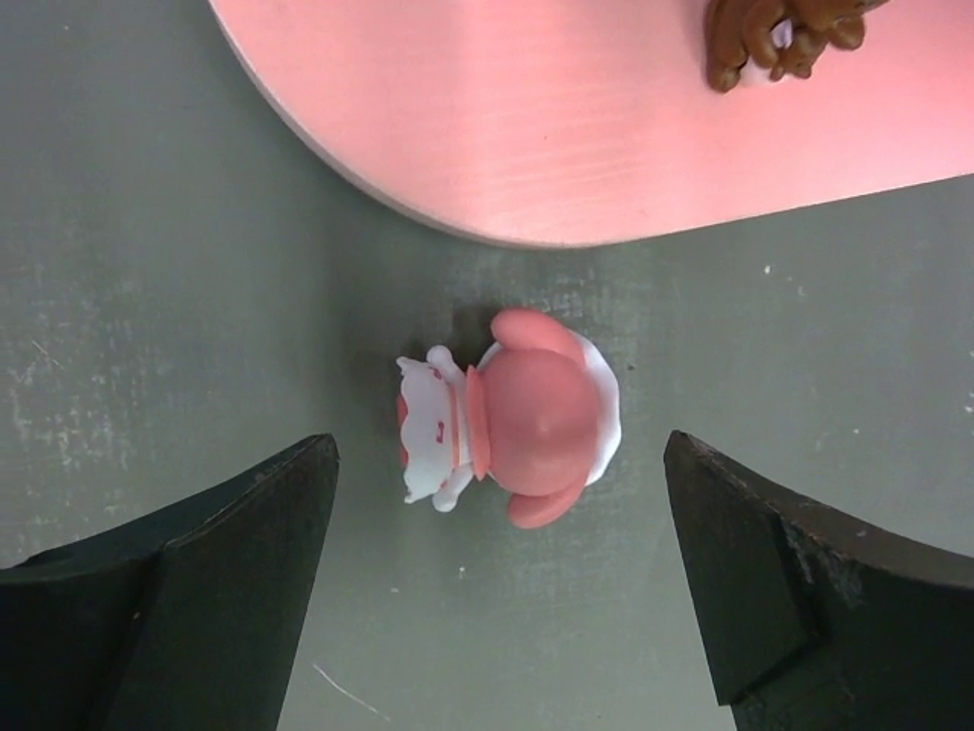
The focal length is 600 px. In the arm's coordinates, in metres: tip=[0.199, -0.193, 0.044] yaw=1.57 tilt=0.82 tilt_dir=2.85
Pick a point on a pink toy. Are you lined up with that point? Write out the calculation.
Pink toy: at (528, 419)
Spot straight below the gripper: (496, 441)
Error right in the picture ≈ 0.008 m
Error up in the picture ≈ 0.006 m
Picture right, in the arm's axes = (cos(yaw), sin(yaw)) = (cos(1.57), sin(1.57)) = (0.001, 1.000)
Picture up, in the arm's axes = (-sin(yaw), cos(yaw)) = (-1.000, 0.001)
Move = error right × picture right + error up × picture up = 0.008 × (0.001, 1.000) + 0.006 × (-1.000, 0.001) = (-0.006, 0.008) m
Target = tip + move = (0.199, -0.193) + (-0.006, 0.008) = (0.193, -0.185) m
Length of the move = √((-0.006)² + 0.008²) = 0.010 m
Lined up (within 0.02 m)? 0.010 < 0.02, so yes
